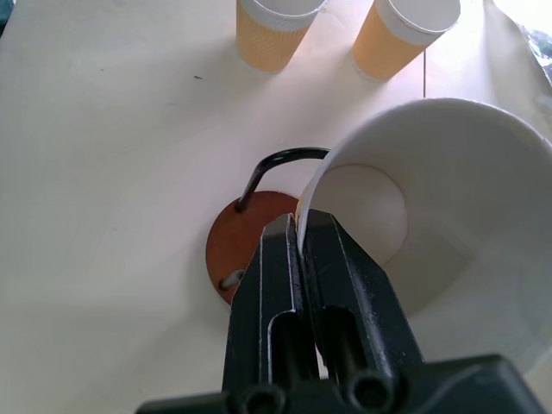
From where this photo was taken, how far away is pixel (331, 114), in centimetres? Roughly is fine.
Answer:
34 centimetres
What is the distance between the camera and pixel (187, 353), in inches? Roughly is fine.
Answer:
9 inches
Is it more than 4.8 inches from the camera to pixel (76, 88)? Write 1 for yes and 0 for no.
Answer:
1
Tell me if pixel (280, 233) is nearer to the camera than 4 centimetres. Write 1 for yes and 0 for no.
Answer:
0
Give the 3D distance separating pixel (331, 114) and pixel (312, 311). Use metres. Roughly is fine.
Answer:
0.30 metres
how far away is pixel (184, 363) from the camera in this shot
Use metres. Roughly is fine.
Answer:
0.24 metres
